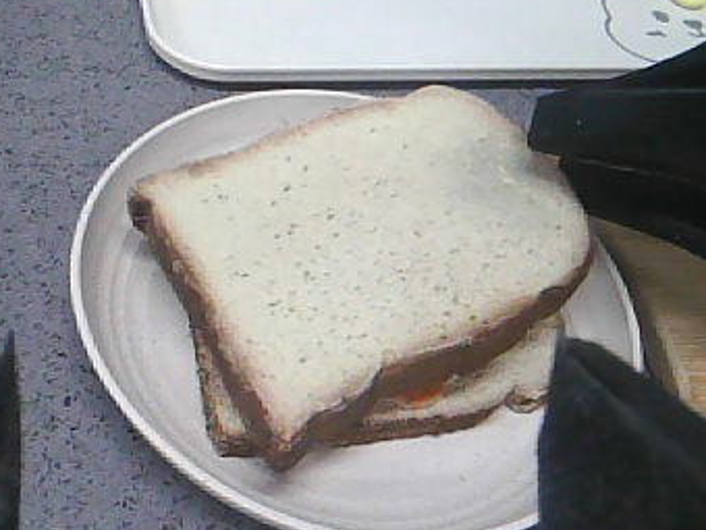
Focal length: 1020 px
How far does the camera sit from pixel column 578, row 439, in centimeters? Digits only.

10.1

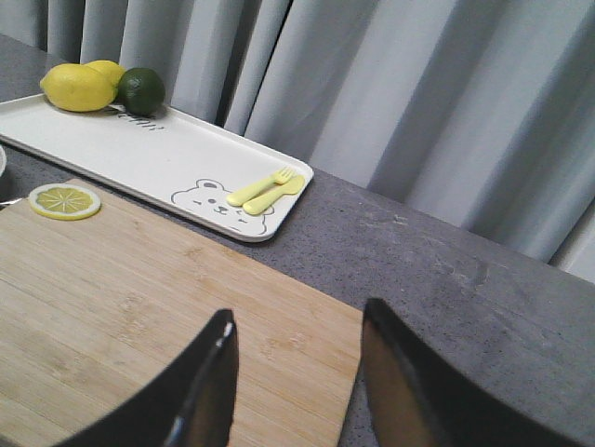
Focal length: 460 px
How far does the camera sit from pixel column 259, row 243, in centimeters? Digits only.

49.9

